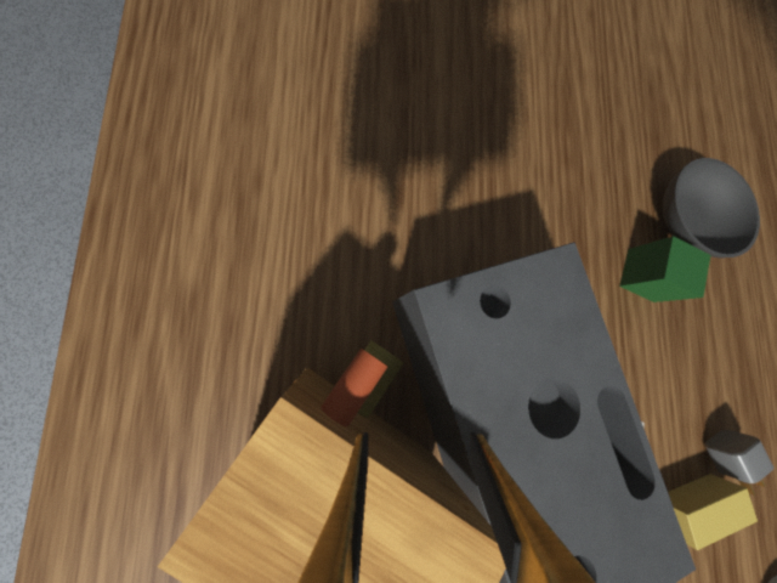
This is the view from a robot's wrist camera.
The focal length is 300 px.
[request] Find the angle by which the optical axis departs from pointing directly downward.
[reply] 13°
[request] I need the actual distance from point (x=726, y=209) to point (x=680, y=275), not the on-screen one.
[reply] 12.6 cm
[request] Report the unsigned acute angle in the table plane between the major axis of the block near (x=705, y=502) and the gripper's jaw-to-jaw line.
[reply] 13°
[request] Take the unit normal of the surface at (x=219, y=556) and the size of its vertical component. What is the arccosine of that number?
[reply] 0°
